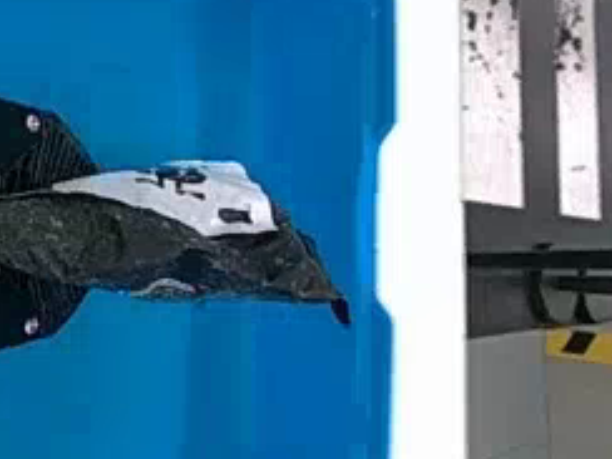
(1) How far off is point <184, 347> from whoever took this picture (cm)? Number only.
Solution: 26.3
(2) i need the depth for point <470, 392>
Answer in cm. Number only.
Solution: 180.8
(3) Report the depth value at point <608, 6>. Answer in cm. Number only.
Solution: 277.6
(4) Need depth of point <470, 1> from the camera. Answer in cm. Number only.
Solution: 190.2
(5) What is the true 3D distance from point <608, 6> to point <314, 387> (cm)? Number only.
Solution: 316.2
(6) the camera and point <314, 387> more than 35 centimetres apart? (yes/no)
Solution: no
